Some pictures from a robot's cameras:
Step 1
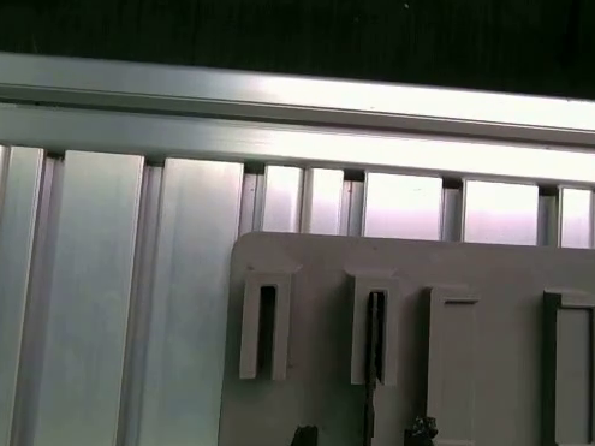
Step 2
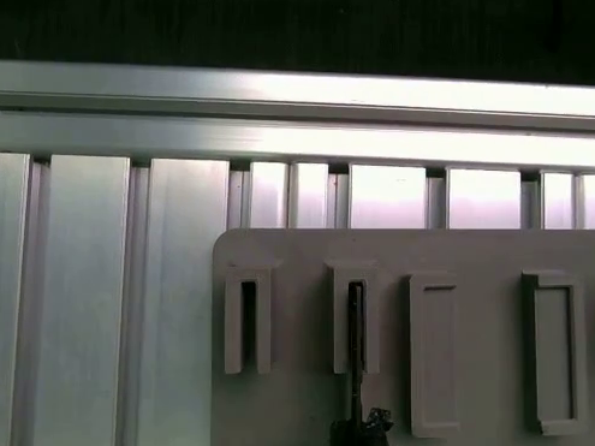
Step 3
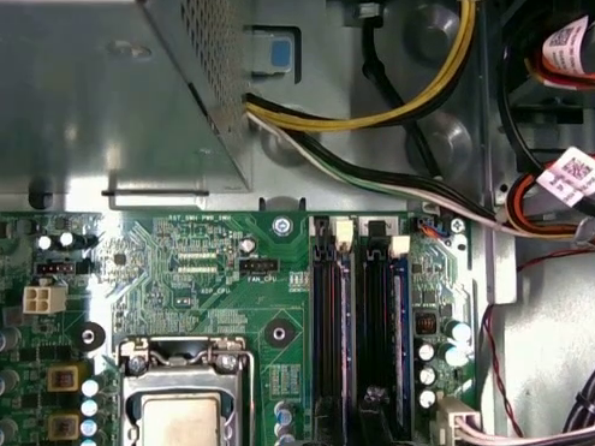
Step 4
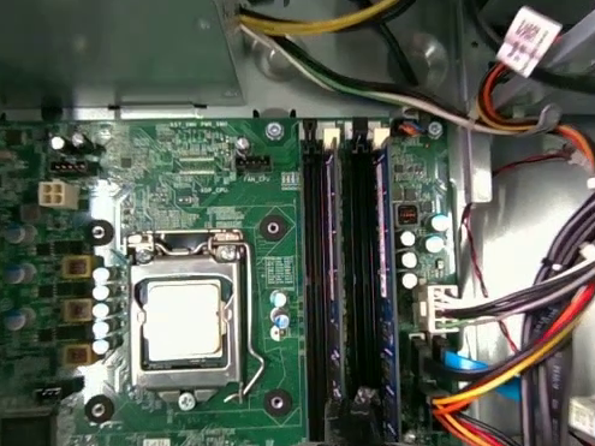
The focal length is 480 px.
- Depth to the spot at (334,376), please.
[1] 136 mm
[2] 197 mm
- [2] 197 mm
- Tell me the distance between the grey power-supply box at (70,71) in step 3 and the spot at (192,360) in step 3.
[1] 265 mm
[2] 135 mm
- [2] 135 mm
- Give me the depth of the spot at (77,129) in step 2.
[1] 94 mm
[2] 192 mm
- [2] 192 mm
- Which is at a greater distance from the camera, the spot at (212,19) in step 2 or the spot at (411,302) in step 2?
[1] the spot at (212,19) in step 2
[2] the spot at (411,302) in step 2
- [1] the spot at (212,19) in step 2
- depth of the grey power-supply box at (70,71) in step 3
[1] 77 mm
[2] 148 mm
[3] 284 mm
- [1] 77 mm
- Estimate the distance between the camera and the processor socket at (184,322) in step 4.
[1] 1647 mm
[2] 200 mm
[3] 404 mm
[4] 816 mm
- [2] 200 mm
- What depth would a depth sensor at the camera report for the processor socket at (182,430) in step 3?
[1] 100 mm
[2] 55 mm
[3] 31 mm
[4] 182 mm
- [4] 182 mm
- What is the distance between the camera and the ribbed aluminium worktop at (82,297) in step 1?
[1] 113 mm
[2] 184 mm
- [2] 184 mm
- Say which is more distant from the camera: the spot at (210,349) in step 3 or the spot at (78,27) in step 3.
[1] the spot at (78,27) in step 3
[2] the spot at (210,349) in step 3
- [2] the spot at (210,349) in step 3
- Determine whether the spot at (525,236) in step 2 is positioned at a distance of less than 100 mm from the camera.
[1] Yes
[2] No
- [2] No
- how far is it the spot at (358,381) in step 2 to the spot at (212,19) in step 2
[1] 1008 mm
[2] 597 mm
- [1] 1008 mm
